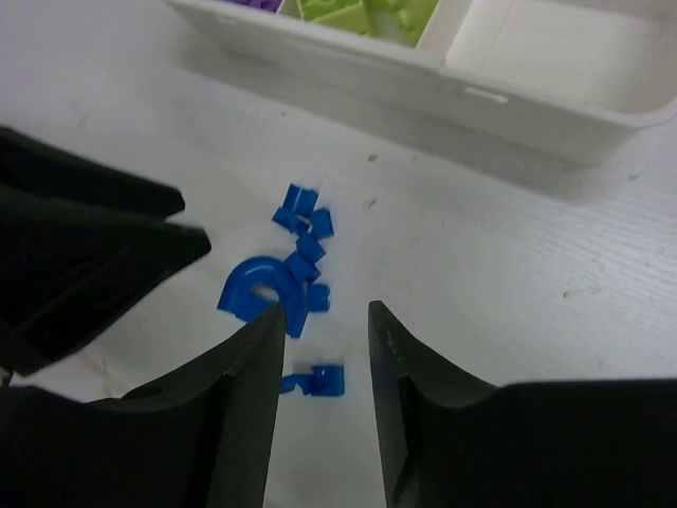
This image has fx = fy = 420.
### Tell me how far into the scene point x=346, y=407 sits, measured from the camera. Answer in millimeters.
223 mm or so.

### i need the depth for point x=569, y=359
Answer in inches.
I'd say 7.5 in.

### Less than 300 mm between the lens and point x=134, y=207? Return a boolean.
true

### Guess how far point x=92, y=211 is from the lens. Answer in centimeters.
Looks like 15.5 cm.

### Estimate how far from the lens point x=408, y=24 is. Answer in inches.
The depth is 8.3 in.

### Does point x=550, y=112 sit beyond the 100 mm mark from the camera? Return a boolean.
true

